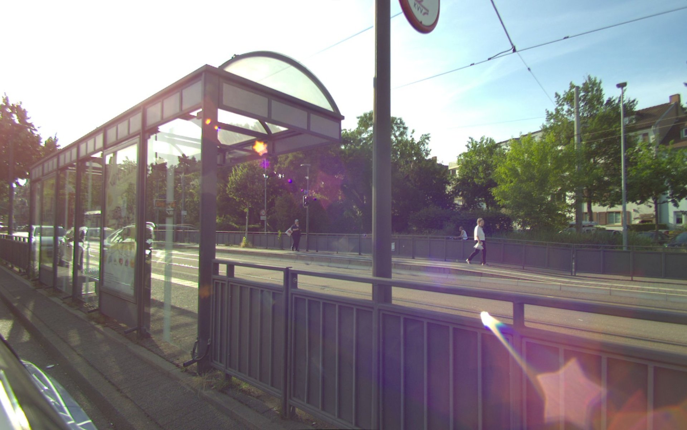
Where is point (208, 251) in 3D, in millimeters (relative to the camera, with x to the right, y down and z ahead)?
(-7434, 2114, 20514)

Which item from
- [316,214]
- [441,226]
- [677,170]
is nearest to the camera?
[677,170]

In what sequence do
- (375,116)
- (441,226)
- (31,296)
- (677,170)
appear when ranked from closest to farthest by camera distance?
(375,116) → (31,296) → (677,170) → (441,226)

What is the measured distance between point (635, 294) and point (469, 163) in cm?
2625

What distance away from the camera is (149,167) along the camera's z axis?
3969 millimetres

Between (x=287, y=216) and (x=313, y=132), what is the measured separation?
2780 centimetres

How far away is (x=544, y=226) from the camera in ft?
74.0

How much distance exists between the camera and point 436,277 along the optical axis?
36.5 feet

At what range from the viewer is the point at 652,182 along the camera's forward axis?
19.2 meters

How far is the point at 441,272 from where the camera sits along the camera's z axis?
11.1 meters

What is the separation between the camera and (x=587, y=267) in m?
11.0

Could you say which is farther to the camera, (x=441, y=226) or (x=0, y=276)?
(x=441, y=226)

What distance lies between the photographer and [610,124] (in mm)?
34422

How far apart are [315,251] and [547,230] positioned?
14.0 m

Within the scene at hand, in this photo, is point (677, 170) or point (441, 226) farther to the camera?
point (441, 226)

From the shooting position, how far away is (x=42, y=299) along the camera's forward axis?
6.39 m

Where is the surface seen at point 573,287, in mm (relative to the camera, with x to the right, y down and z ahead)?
(5790, 1760, 8781)

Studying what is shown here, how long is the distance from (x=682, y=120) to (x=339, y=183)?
134 feet

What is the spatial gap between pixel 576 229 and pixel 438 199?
11.0 meters

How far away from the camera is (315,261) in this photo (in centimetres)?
1476

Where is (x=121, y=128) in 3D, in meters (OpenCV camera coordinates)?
(-2.67, -1.02, 4.41)

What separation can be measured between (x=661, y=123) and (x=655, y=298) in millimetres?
44777

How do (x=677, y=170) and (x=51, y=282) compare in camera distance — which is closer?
(x=51, y=282)
